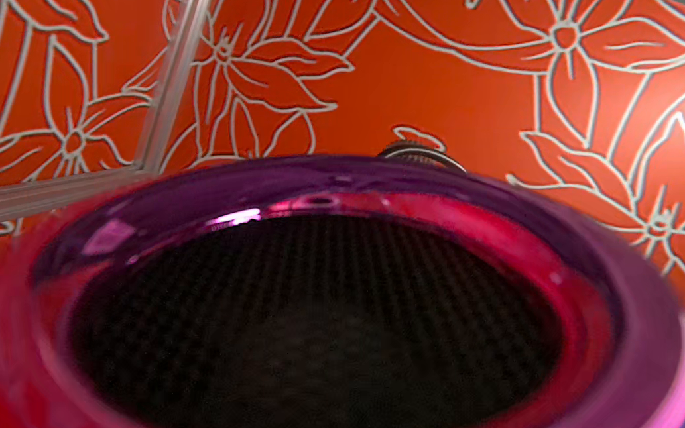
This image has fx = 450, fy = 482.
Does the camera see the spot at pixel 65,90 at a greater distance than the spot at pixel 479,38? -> no
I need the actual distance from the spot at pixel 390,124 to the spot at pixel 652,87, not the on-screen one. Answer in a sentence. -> The straight-line distance between the spot at pixel 390,124 and the spot at pixel 652,87 is 15.1 inches.
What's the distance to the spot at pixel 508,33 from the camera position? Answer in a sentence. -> The spot at pixel 508,33 lies at roughly 26.9 inches from the camera.
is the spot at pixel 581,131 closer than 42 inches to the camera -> yes
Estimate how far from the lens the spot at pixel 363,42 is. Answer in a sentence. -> The camera's distance to the spot at pixel 363,42 comes out to 28.2 inches.
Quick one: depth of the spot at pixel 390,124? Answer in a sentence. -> The spot at pixel 390,124 has a depth from the camera of 28.9 inches.
